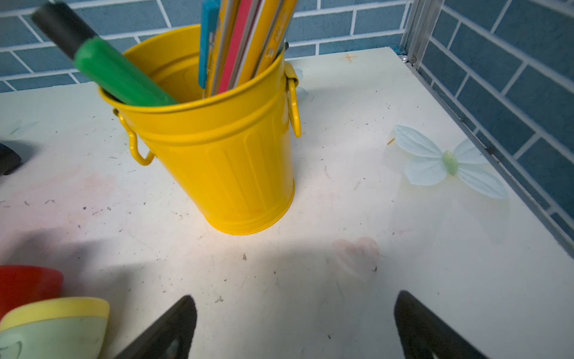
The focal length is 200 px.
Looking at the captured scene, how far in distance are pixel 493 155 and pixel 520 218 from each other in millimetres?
134

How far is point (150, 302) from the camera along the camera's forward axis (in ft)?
0.493

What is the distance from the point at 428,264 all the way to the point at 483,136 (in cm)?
23.6

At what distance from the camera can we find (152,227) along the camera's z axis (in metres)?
0.186

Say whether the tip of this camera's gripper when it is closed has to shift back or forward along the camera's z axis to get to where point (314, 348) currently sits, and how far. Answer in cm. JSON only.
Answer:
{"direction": "forward", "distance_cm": 3.5}

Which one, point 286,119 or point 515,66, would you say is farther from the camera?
point 515,66

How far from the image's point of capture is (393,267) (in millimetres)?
155

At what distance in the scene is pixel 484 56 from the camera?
27.1cm

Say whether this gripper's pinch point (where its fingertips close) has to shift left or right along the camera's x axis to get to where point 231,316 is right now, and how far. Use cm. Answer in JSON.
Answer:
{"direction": "left", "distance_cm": 4.2}

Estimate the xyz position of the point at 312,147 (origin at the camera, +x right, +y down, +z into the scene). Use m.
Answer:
(0.027, -0.041, 0.232)

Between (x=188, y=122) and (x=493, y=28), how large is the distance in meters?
0.382

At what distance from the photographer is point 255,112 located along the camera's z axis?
100mm

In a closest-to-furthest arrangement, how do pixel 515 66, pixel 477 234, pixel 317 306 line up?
1. pixel 317 306
2. pixel 477 234
3. pixel 515 66

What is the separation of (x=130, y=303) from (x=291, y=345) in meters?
0.123

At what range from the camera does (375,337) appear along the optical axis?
131 mm

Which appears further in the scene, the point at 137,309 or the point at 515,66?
the point at 515,66

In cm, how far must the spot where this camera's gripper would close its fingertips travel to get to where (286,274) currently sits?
6.3

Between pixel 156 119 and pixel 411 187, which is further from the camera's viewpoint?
pixel 411 187

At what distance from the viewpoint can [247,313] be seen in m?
0.143

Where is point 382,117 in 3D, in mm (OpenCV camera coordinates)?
(119, -82, 258)

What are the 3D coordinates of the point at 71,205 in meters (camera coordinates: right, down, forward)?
(-0.224, 0.018, 0.207)

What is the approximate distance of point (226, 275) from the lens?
0.518 ft

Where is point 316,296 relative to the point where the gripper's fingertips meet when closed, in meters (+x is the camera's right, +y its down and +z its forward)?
(0.019, 0.024, 0.052)

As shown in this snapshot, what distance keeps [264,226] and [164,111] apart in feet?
0.372

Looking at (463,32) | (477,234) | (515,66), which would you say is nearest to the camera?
(477,234)

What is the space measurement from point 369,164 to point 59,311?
0.829 feet

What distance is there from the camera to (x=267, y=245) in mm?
169
